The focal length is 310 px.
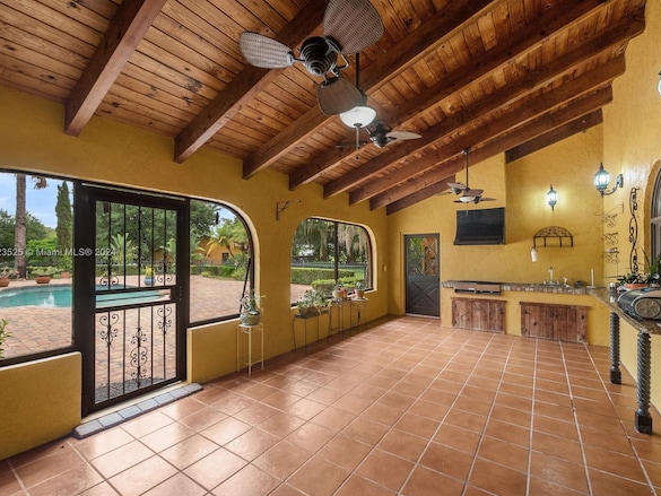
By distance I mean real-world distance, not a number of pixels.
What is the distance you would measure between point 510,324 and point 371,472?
480 centimetres

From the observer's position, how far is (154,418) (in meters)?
2.89

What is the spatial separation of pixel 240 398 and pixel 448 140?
483 centimetres

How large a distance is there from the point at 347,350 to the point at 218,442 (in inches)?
106

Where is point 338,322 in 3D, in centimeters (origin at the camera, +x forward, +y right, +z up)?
(617, 16, -148)

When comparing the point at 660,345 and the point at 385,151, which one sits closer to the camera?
the point at 660,345

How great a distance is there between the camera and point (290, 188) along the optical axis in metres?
4.97

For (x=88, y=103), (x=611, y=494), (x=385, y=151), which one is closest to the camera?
(x=611, y=494)

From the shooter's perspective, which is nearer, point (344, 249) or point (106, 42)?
point (106, 42)

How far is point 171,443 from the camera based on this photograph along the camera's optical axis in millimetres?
2510

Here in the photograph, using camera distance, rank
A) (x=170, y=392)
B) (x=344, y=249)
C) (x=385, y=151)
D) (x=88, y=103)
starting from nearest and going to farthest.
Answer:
1. (x=88, y=103)
2. (x=170, y=392)
3. (x=385, y=151)
4. (x=344, y=249)

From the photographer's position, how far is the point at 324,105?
2.11 meters

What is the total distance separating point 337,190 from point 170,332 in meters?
3.41

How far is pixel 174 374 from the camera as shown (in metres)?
3.65

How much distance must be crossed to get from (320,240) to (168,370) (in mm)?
4998

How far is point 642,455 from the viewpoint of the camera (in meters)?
2.29

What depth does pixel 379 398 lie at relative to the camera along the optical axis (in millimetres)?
3281

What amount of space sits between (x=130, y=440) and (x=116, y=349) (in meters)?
1.06

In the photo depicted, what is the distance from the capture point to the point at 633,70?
12.0ft

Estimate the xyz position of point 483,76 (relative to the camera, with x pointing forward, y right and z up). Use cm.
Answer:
(324, 157, 176)

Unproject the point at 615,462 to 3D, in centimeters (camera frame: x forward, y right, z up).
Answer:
(223, 207, -156)

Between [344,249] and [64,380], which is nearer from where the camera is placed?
[64,380]

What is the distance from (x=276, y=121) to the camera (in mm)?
3584
